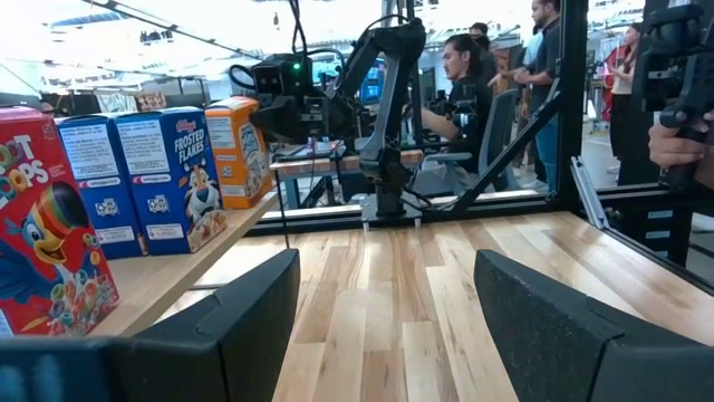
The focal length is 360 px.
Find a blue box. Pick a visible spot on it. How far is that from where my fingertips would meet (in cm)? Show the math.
Where the fingertips would meet: at (392, 267), depth ≈ 11.0 cm
Blue box: at (167, 151), depth ≈ 29.2 cm
Forward = object depth − fingertip depth = 29.2 − 11.0 = 18.2 cm
Right of the fingertips ≈ -16.6 cm
Down from the fingertips ≈ -6.2 cm
Total distance = √(forward² + right² + down²) = √(18.2² + (-16.6)² + (-6.2)²) = 25.4 cm
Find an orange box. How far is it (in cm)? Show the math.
Pixel: (241, 156)
Edge pixels: (229, 99), (251, 206)
Size in pixels = √((251 − 229)² + (206 − 99)²) = 109 px
Real size ≈ 12.9 cm
Distance = focal length × real size ÷ size in pixels = 360 × 12.9 ÷ 109 = 42.6 cm
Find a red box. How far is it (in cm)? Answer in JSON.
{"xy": [58, 289], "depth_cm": 19.2}
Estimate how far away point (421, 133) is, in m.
1.958
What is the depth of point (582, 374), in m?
0.063
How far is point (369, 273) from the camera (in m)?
0.574
